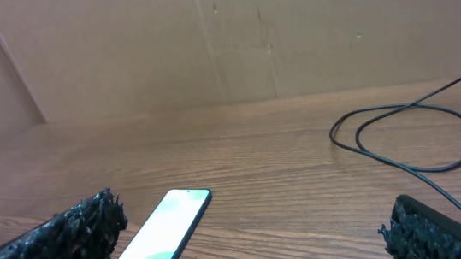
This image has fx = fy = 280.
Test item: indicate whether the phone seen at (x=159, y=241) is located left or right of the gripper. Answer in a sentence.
To bring the tool in line with the phone seen at (x=159, y=241), nudge it left.
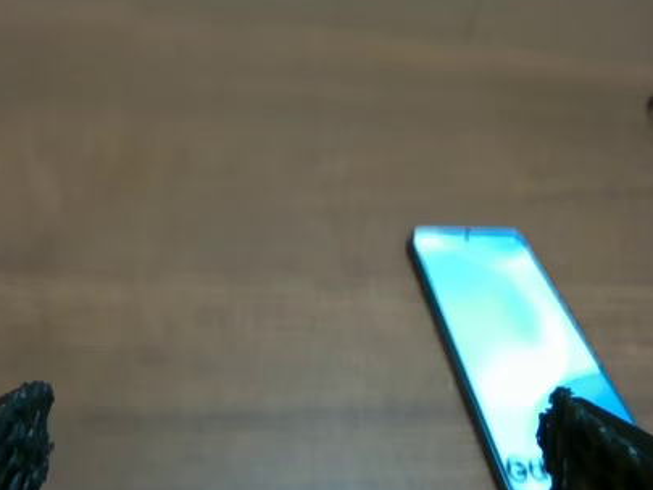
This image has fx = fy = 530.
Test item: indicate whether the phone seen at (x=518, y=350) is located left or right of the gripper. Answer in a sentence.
To bring the tool in line with the phone seen at (x=518, y=350), nudge it right.
